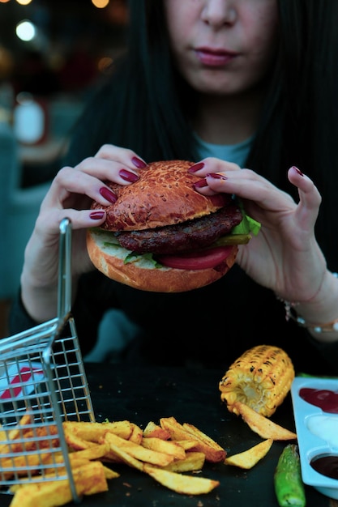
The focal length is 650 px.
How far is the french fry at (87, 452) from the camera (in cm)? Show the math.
Edges: (69, 455), (109, 450)
Physical size ≈ 2.3 cm
Size in the image = sqrt((109 - 69)^2 + (455 - 450)^2) = 40 px
Distance from the camera = focal length * physical size / size in the image = 650 * 2.3 / 40 = 37.4 cm
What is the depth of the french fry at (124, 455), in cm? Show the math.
Edges: (106, 446), (143, 470)
Physical size ≈ 2.6 cm
Size in the image = sqrt((143 - 106)^2 + (470 - 446)^2) = 44 px
Distance from the camera = focal length * physical size / size in the image = 650 * 2.6 / 44 = 38.4 cm
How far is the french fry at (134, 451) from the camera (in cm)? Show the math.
Edges: (104, 439), (170, 463)
Physical size ≈ 4.1 cm
Size in the image = sqrt((170 - 104)^2 + (463 - 439)^2) = 70 px
Distance from the camera = focal length * physical size / size in the image = 650 * 4.1 / 70 = 38.1 cm
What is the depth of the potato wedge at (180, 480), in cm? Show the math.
Edges: (143, 468), (218, 486)
Physical size ≈ 4.3 cm
Size in the image = sqrt((218 - 143)^2 + (486 - 468)^2) = 77 px
Distance from the camera = focal length * physical size / size in the image = 650 * 4.3 / 77 = 36.3 cm
